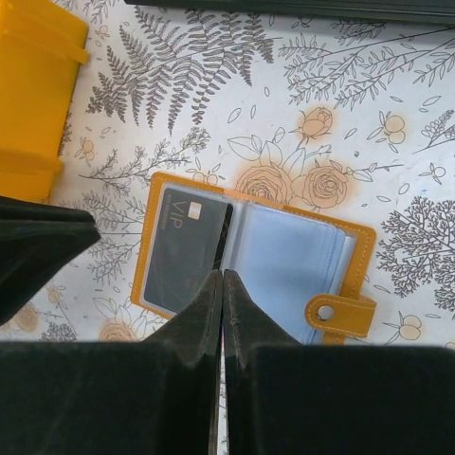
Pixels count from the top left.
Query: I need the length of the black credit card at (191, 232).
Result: 9 centimetres
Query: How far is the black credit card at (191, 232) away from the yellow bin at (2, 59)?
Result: 16 centimetres
